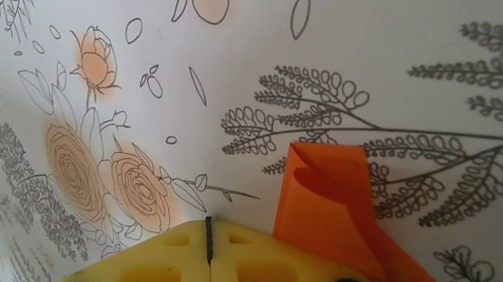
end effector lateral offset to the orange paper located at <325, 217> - 20 millimetres right
